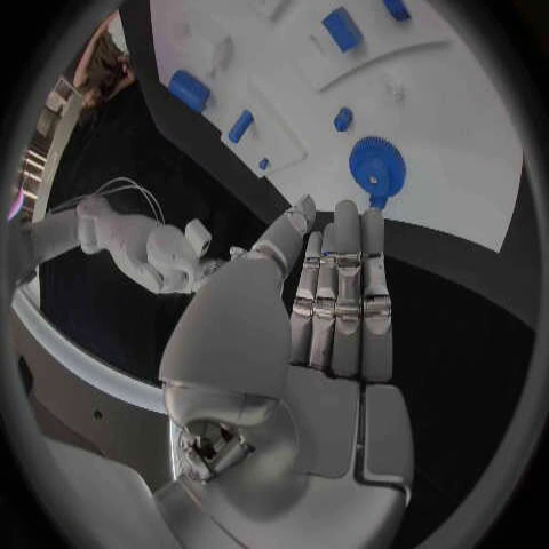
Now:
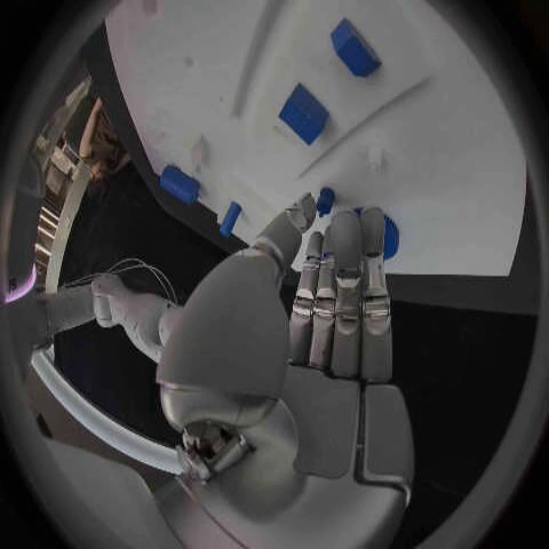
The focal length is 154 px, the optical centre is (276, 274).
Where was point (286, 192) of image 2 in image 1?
[304, 106]
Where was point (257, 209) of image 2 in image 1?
[270, 122]
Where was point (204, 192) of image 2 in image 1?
[212, 102]
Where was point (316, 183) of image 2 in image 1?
[336, 101]
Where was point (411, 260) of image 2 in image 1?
[413, 206]
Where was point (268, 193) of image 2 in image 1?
[284, 106]
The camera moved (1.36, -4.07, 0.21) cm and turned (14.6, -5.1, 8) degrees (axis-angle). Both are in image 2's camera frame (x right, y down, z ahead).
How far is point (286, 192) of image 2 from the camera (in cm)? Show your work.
Same point in image 1: (304, 106)
Lens distortion: too large to triangulate
Estimated depth ≈ 15.2 cm
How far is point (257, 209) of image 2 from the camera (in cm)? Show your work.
Same point in image 1: (270, 122)
Lens distortion: too large to triangulate
Estimated depth ≈ 19.3 cm
